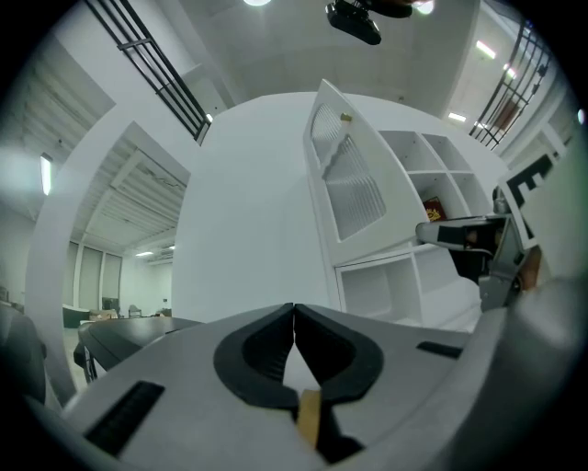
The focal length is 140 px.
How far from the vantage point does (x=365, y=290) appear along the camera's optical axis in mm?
588

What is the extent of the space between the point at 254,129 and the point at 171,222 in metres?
2.470

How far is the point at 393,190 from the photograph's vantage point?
200mm

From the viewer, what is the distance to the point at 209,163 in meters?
1.168

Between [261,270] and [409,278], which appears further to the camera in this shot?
[261,270]

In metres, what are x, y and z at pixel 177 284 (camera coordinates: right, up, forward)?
(-0.851, -0.372, 0.821)

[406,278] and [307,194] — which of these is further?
[307,194]

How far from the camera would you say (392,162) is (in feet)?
0.648

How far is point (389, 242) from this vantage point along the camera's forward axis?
20.9 centimetres

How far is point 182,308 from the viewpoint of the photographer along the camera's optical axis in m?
0.756

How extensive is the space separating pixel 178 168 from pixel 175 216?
1.557m

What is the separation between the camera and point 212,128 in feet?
4.830

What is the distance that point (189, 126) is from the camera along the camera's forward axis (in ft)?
4.347

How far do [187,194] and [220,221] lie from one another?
599mm

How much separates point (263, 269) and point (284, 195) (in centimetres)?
46.3

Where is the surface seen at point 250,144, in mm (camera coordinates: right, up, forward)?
(-385, 814, 1103)

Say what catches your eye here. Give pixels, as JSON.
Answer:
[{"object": "door", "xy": [354, 175]}]

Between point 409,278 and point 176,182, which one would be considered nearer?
point 409,278
